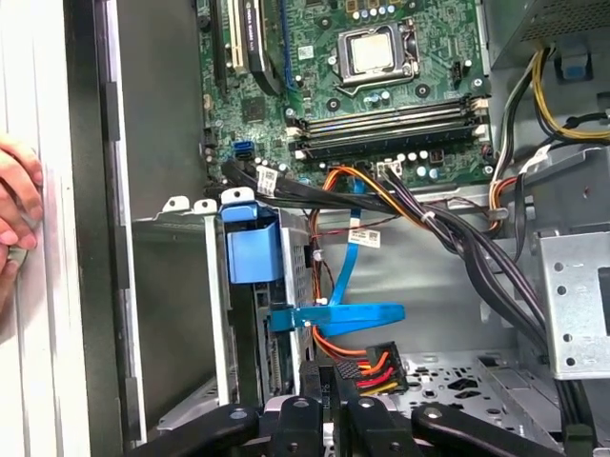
### Give me the depth of the disk at (253, 247). In cm, please.
19.1cm.

### Could you tell me how far apart the spot at (592, 97) and the disk at (253, 247) really are (cm)?
30.4cm.

### Find the depth of the spot at (51, 107). In cm, please.
40.6cm.

### How far into the scene is the spot at (165, 343), counting from the camera (cm)?
24.2cm.

